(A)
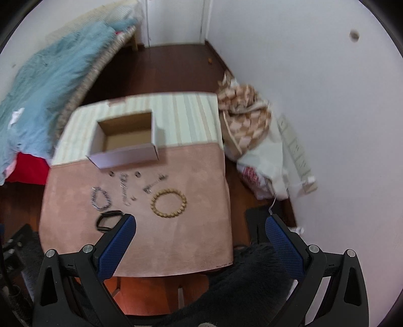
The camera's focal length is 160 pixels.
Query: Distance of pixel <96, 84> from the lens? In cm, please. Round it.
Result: 122 cm
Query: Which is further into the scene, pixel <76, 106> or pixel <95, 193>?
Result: pixel <76, 106>
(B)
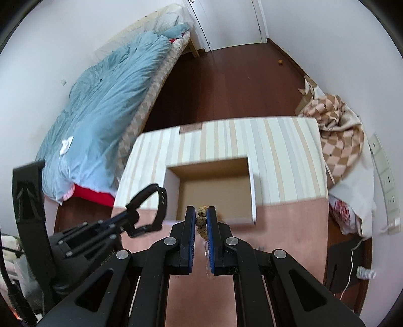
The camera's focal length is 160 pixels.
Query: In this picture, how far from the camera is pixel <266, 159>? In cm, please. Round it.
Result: 33 cm
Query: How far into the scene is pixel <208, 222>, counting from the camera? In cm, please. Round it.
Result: 10 cm
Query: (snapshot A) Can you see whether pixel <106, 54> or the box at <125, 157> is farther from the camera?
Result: pixel <106, 54>
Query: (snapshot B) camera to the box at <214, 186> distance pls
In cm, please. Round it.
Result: 35 cm
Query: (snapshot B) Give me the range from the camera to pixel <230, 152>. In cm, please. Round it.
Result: 37 cm
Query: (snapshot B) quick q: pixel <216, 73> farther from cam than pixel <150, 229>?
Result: yep
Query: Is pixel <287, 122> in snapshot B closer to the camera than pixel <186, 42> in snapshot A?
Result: yep
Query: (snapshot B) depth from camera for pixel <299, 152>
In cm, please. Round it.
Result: 31 cm
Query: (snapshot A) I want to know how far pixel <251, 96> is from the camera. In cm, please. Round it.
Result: 83 cm
